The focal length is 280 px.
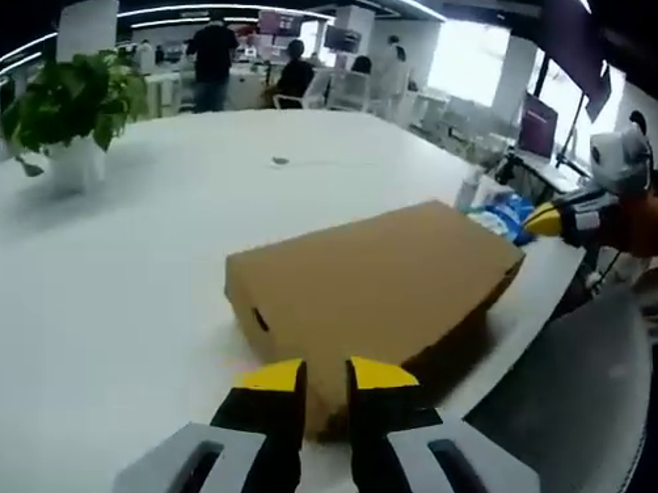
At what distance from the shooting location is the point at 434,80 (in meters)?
4.11

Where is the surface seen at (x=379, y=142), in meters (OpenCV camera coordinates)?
(0.173, -0.354, 0.887)

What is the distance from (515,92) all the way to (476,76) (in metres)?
0.76

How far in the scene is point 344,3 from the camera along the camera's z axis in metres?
4.26

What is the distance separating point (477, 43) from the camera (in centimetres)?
327.1

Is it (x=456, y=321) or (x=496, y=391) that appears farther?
(x=496, y=391)

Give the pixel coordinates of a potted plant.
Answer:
[71, 110]

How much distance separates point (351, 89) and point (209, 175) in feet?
10.04

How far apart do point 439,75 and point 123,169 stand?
517.2 cm

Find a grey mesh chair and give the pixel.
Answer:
(553, 411)

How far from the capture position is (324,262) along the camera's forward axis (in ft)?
0.77

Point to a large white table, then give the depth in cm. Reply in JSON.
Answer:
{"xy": [96, 279], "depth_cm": 26.8}

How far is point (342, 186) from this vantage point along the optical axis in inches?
22.14

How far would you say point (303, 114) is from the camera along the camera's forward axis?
105.4 cm

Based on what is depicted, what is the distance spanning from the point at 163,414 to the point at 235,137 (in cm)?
73.3

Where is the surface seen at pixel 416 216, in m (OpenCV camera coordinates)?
(0.104, -0.035, 0.318)

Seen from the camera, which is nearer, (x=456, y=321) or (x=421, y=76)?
(x=456, y=321)

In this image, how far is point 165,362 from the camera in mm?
220

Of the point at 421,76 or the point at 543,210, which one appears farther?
the point at 421,76

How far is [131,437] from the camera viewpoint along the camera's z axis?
0.15 meters

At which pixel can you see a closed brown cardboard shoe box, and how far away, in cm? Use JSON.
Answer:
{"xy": [376, 286], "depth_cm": 21.9}
